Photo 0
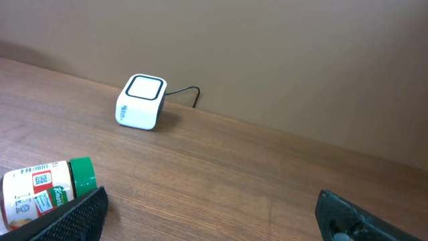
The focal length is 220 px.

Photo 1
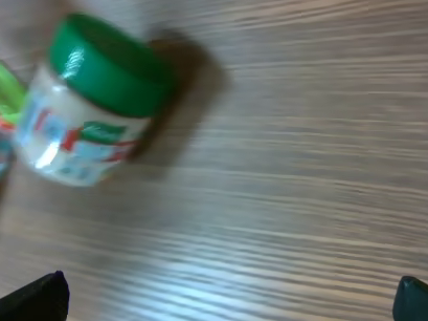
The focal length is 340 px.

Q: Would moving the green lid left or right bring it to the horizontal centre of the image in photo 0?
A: right
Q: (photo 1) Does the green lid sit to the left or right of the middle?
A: left
